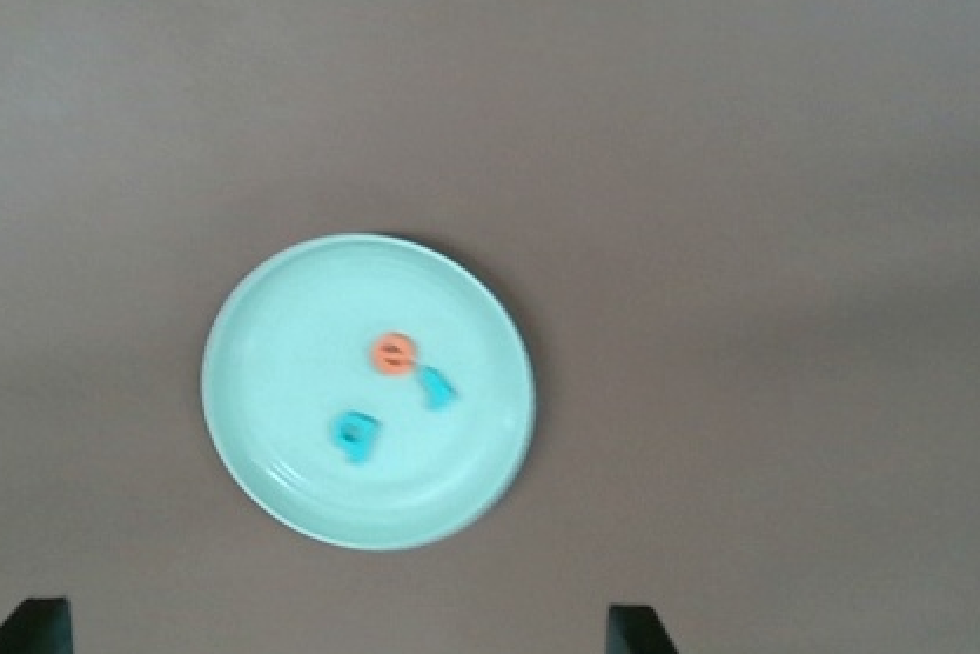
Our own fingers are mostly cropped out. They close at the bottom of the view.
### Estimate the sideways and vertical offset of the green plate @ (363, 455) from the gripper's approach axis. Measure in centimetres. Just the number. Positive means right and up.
(-1.3, -8.8)

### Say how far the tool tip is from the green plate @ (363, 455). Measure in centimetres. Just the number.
40.8

